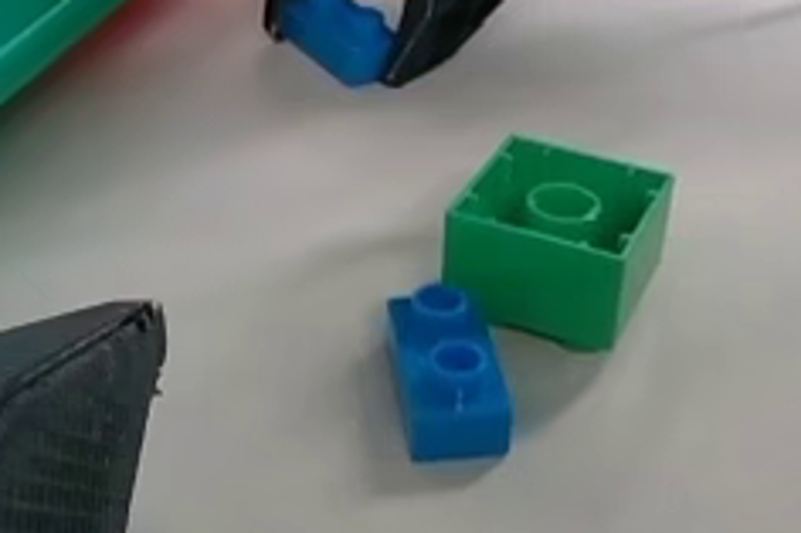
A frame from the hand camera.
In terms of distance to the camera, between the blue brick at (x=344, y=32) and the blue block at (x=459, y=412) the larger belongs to the blue brick.
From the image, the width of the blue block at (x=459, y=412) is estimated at 1.6 cm.
